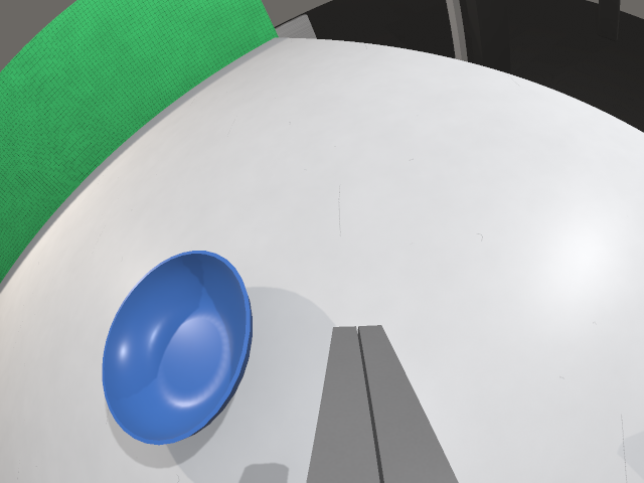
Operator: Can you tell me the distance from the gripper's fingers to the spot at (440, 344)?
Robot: 3.6 in away.
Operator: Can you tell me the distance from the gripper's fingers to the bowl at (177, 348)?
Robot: 7.4 in away.
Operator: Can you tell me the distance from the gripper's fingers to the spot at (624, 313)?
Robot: 7.1 in away.
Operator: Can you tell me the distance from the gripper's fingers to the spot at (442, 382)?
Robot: 3.5 in away.
